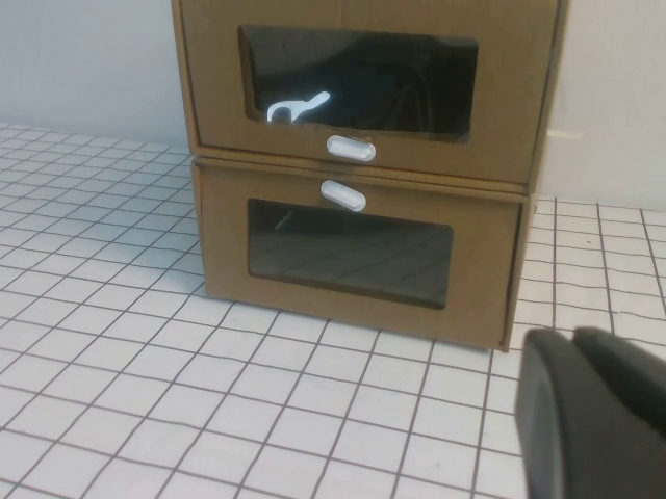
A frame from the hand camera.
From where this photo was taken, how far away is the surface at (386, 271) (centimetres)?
53.2 centimetres
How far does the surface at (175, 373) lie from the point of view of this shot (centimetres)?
51.6 centimetres
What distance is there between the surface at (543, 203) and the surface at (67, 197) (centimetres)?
61.9 centimetres
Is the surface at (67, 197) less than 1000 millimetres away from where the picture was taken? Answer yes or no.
yes
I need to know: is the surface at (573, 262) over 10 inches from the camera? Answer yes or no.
yes
